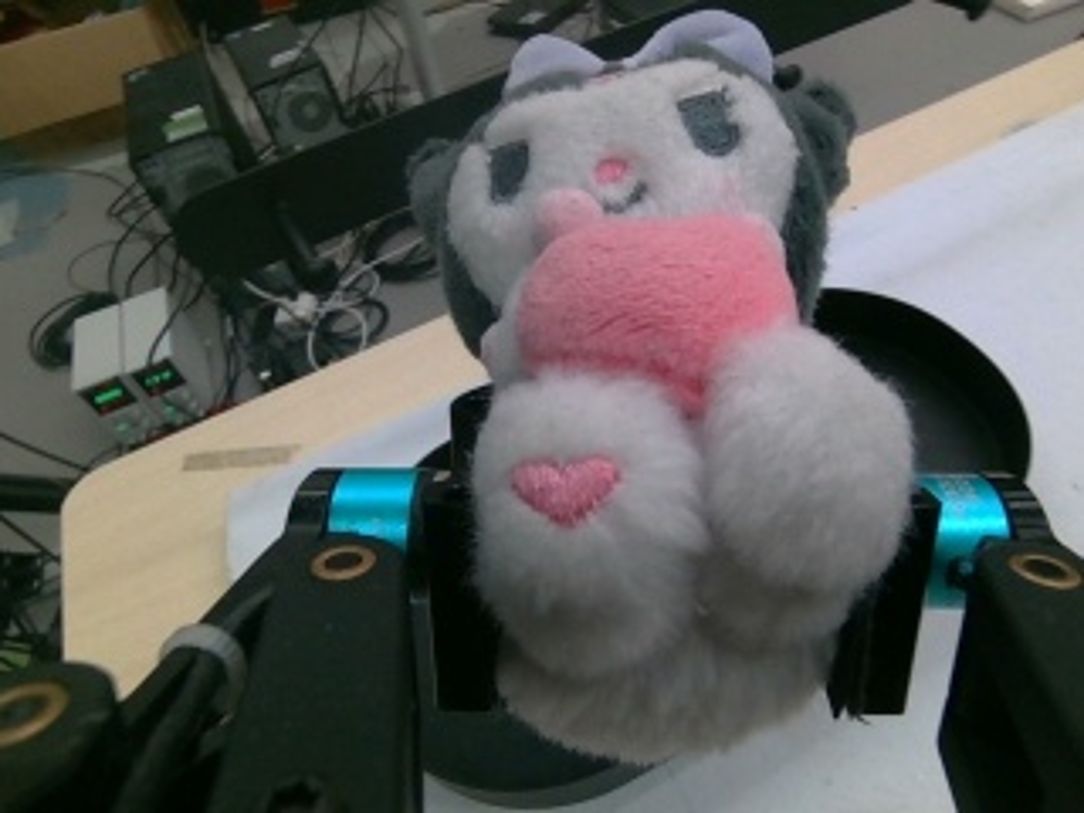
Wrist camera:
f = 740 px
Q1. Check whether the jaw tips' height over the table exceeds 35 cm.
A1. No.

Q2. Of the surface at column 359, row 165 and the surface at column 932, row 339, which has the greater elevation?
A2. The surface at column 359, row 165.

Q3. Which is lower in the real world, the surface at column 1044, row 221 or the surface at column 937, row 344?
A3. The surface at column 1044, row 221.

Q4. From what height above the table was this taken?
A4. 29.4 cm.

